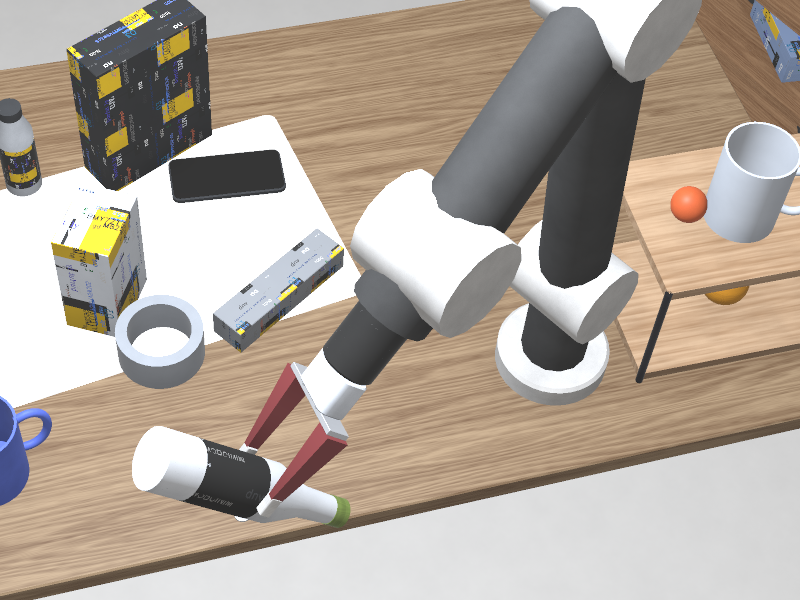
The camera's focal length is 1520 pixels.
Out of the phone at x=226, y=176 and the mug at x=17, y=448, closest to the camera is the mug.
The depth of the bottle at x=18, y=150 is 1.9m.
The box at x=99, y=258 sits 1.7m from the camera.
